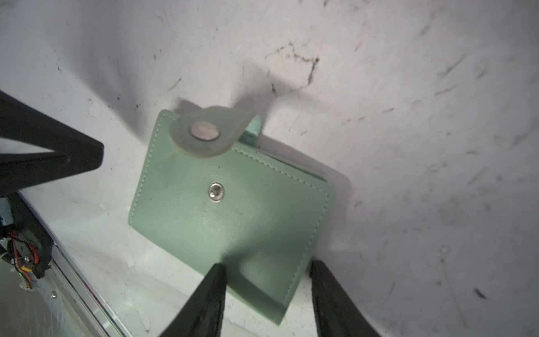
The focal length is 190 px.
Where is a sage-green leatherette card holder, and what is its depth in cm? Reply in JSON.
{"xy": [257, 230], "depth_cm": 9.1}
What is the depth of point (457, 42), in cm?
6.4
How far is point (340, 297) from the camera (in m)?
0.070
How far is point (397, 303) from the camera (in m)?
0.085
